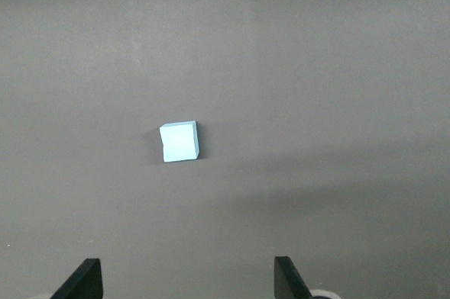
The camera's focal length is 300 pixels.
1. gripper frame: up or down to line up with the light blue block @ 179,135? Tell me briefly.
It's up in the gripper's frame.
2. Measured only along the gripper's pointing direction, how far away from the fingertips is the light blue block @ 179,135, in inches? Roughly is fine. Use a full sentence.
Measured along the approach axis, the fingertips are short of the light blue block @ 179,135 by 14 in.
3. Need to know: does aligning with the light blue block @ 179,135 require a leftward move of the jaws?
Yes.
